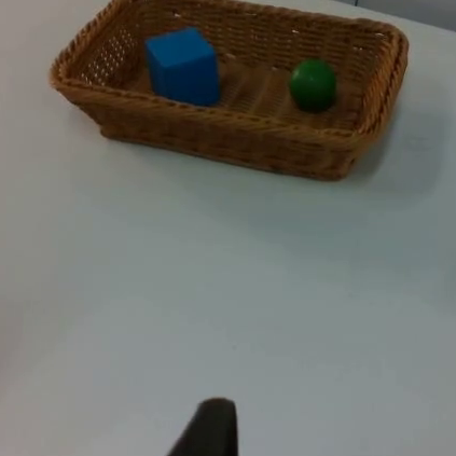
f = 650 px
Imagine looking back at the camera from the far side of the scene. Would the green ball be on your right or left compared to the blue cube at (182, 59)?
Left
Starting your eye at the blue cube at (182, 59) in the image and moving it to the green ball, does your gaze move left or right?
Right
